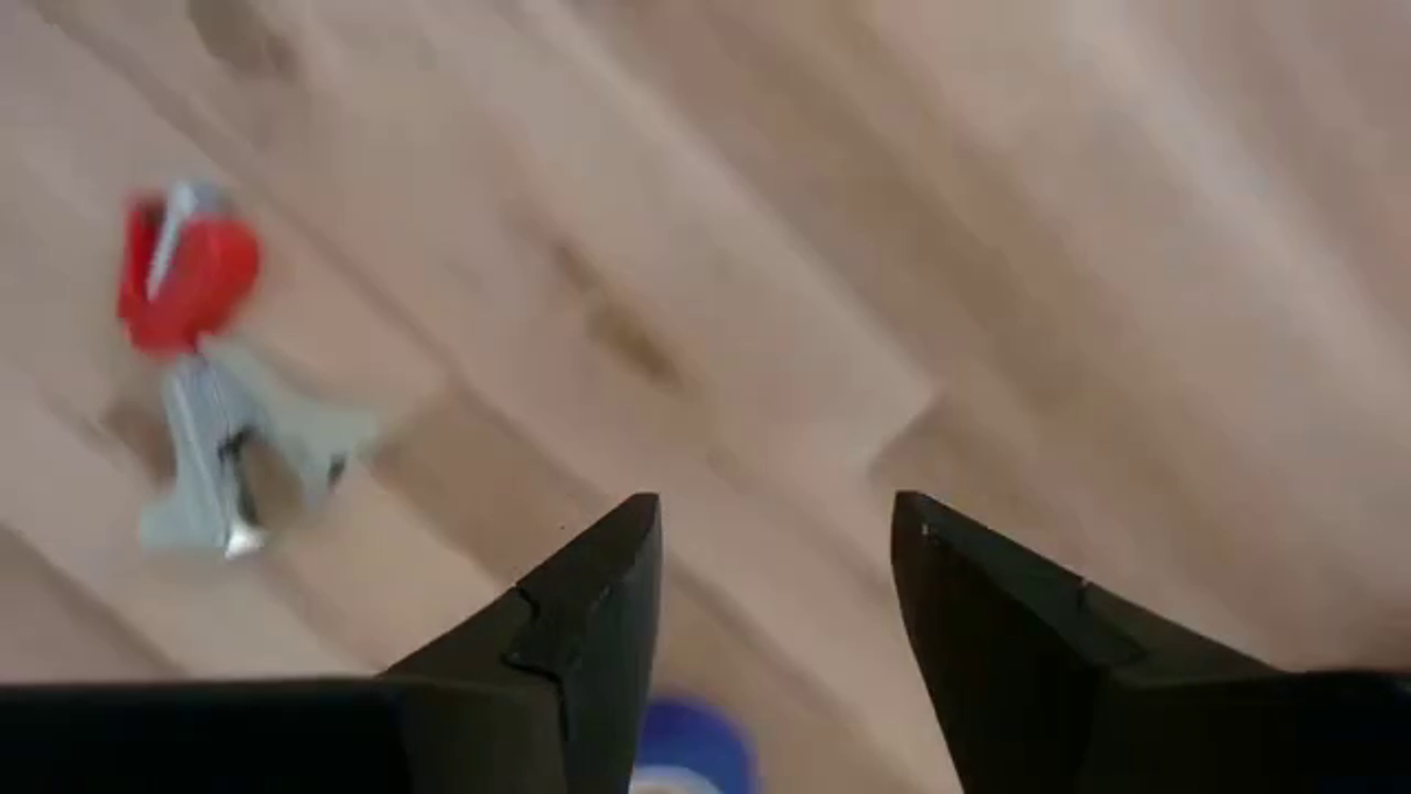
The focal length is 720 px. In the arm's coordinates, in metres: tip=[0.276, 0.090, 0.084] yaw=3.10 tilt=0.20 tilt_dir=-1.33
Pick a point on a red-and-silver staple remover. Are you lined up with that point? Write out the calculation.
Red-and-silver staple remover: at (210, 376)
Spot straight below the gripper: (770, 406)
Offset right in the image ≈ -0.158 m
Offset up in the image ≈ 0.008 m
Image right, in the arm's axes = (cos(yaw), sin(yaw)) = (cos(3.10), sin(3.10)) = (-0.999, 0.042)
Image up, in the arm's axes = (-sin(yaw), cos(yaw)) = (-0.042, -0.999)
Move = offset right × image right + offset up × image up = -0.158 × (-0.999, 0.042) + 0.008 × (-0.042, -0.999) = (0.158, -0.015) m
Goal = tip + move = (0.276, 0.090) + (0.158, -0.015) = (0.434, 0.075) m
Length of the move = √(0.158² + (-0.015)²) = 0.159 m
Lined up (within 0.02 m)? 0.159 ≥ 0.02, so no
